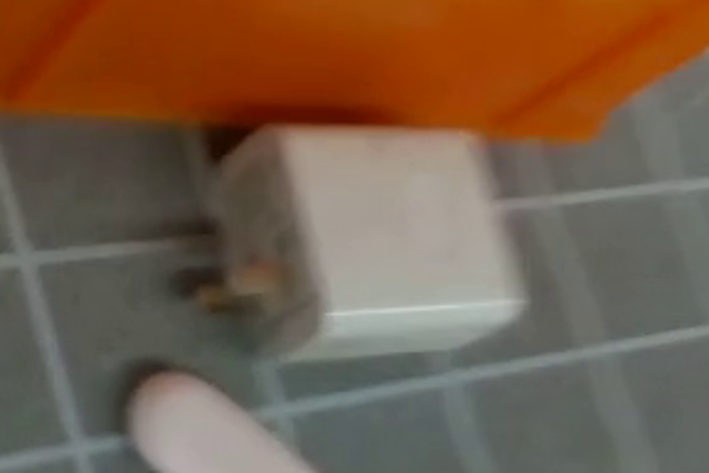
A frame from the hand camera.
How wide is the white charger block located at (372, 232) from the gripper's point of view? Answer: Roughly 6.4 cm.
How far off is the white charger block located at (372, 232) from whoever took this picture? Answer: 31.8 cm from the camera.
